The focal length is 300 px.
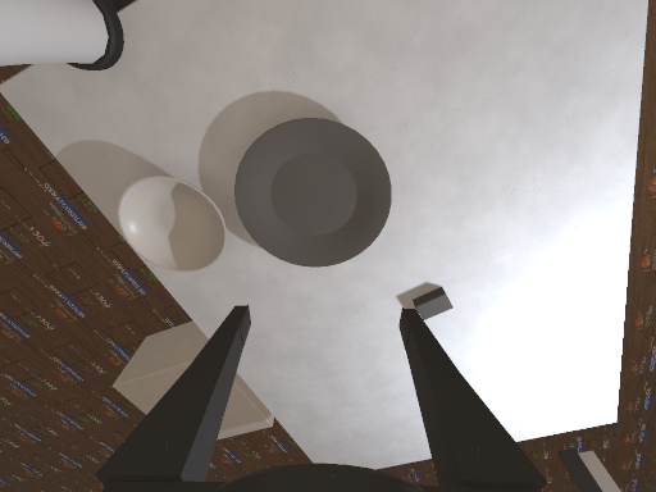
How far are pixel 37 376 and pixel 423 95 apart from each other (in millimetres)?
2552

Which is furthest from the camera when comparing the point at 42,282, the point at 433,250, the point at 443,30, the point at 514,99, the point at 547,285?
the point at 42,282

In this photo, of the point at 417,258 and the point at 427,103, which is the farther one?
the point at 417,258

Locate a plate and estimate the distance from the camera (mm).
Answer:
(313, 192), 455 mm

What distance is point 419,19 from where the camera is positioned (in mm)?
354

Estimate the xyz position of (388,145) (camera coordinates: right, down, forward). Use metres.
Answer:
(0.085, -0.140, 0.424)

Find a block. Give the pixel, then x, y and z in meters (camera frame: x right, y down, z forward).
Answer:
(432, 304), at (0.184, 0.102, 0.535)

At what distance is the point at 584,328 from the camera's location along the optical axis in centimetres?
58.9

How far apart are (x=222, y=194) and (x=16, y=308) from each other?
6.119 ft

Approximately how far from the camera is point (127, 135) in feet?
1.380

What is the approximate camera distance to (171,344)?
4.889ft

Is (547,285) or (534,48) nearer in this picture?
(534,48)

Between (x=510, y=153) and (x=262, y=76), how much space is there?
0.353m

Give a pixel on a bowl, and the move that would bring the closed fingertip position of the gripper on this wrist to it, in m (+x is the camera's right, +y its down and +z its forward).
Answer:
[172, 224], offset (-0.246, -0.071, 0.318)

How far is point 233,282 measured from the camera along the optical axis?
543 millimetres

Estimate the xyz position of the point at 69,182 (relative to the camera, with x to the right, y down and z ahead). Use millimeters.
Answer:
(-1048, -257, 1236)

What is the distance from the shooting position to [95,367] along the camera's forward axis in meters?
1.787

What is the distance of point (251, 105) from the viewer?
1.315 feet

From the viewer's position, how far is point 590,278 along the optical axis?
53.2 cm

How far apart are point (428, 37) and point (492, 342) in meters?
0.549
